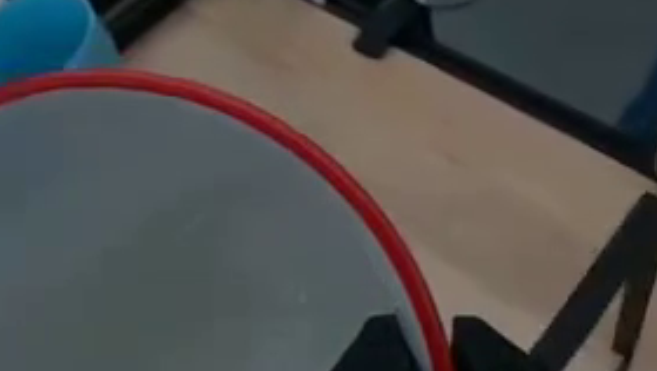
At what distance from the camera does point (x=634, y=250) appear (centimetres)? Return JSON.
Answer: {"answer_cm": 22.6}
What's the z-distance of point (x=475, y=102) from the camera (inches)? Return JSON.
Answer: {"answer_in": 20.2}
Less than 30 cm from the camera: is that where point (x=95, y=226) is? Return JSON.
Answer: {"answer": true}
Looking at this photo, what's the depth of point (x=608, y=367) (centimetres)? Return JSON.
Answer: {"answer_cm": 34.0}
